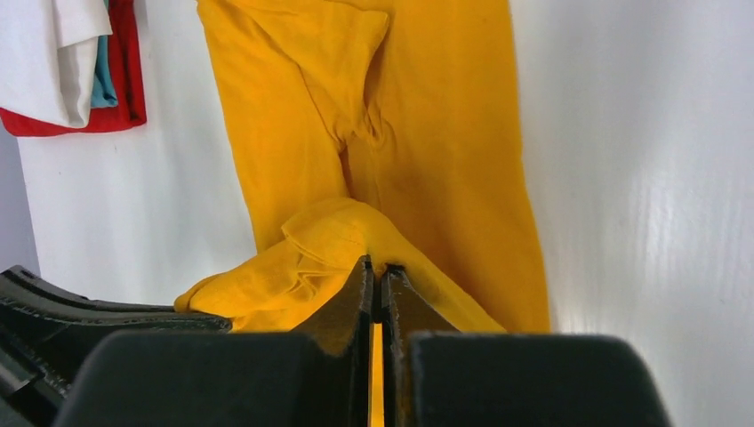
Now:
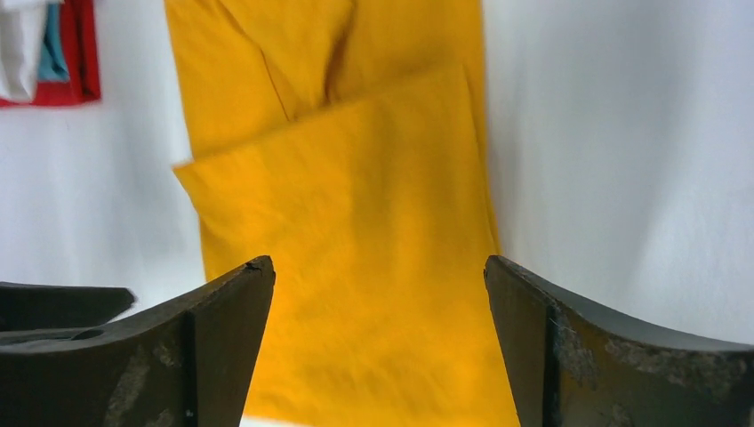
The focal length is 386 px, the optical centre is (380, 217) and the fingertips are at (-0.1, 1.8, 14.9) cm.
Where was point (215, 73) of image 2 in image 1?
[256, 91]
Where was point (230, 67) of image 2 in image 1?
[270, 84]
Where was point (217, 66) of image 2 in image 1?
[257, 84]
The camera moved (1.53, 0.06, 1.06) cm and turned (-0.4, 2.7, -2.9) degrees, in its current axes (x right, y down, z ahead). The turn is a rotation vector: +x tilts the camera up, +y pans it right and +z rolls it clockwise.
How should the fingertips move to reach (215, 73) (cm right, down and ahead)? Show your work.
Match in image 1: (256, 91)
Lens distortion: small
Without the rotation = (256, 91) rotated by (0.4, -2.7, 2.9) degrees = (242, 79)
Shift in x = 242 - 215 = 27 px
Pixels from centre = 242 - 380 = -138 px
Depth = (focal length · move right - pixels from centre · move ahead) / shift = (386 · 1.53 - (-138) · 1.06) / 27 = (590.58 - (-146.28)) / 27 = 736.86 / 27 = 27.3 cm
Right of the camera ≈ -11.8 cm
Down from the camera ≈ -10.3 cm
Offset = (right, down, depth) - fingertips = (-11.8, -10.3, 27.3) - (-0.1, 1.8, 14.9) = (-11.7, -12.1, 12.4) cm
Is that point where the fingertips would close? no
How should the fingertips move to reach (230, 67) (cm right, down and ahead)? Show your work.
Match in image 1: (270, 84)
Lens distortion: small
Without the rotation = (270, 84) rotated by (0.4, -2.7, 2.9) degrees = (257, 73)
Shift in x = 257 - 230 = 27 px
Pixels from centre = 257 - 380 = -123 px
Depth = (focal length · move right - pixels from centre · move ahead) / shift = (386 · 1.53 - (-123) · 1.06) / 27 = (590.58 - (-130.38)) / 27 = 720.96 / 27 = 26.7 cm
Right of the camera ≈ -10.5 cm
Down from the camera ≈ -10.5 cm
Offset = (right, down, depth) - fingertips = (-10.5, -10.5, 26.7) - (-0.1, 1.8, 14.9) = (-10.4, -12.3, 11.8) cm
Is that point where the fingertips would close? no
